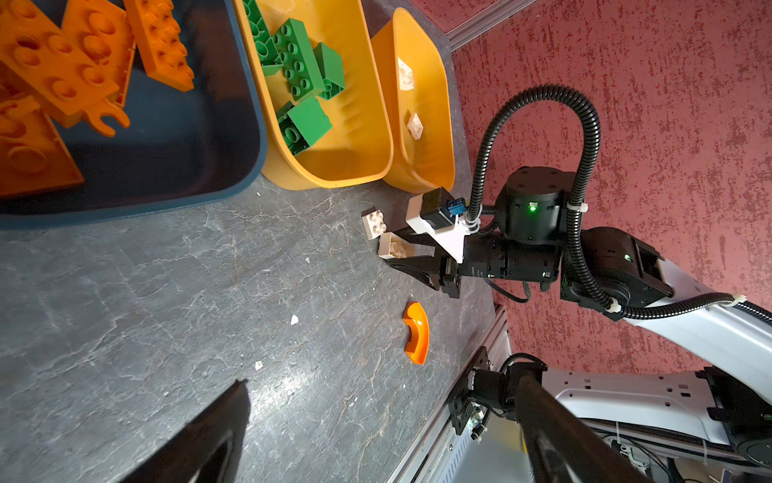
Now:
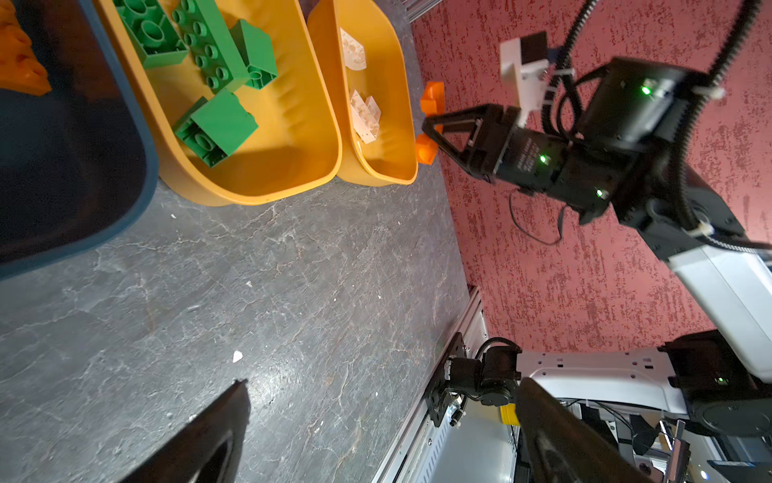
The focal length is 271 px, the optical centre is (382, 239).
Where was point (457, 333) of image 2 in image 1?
[482, 347]
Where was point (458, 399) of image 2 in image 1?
[480, 413]
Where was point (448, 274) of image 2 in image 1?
[475, 287]
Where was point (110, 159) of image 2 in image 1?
[226, 141]
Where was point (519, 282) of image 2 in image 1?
[547, 304]
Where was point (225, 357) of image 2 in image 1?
[285, 318]
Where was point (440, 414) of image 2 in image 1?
[462, 422]
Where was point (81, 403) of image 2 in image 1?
[186, 328]
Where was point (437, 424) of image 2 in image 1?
[458, 432]
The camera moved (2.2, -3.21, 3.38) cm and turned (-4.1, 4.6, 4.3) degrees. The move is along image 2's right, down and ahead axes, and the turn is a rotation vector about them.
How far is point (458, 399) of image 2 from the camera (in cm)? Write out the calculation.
Same point in image 1: (480, 413)
Lens distortion: small, but non-square pixels can throw off triangulation
Depth by eye ≈ 57.6 cm
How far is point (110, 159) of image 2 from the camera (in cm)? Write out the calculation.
Same point in image 1: (226, 141)
Lens distortion: small
Corrected for the turn = (226, 141) rotated by (4.1, -4.6, -4.3) degrees = (182, 126)
Disparity in x = 182 - 110 = 72 px
Pixels from centre = 182 - 382 = -200 px
Depth = (focal length × move right - pixels from centre × move ahead) / disparity = (271 × 2.2 - (-200) × 3.38) / 72 = (596.2 - (-676)) / 72 = 1272.2 / 72 = 17.7 cm
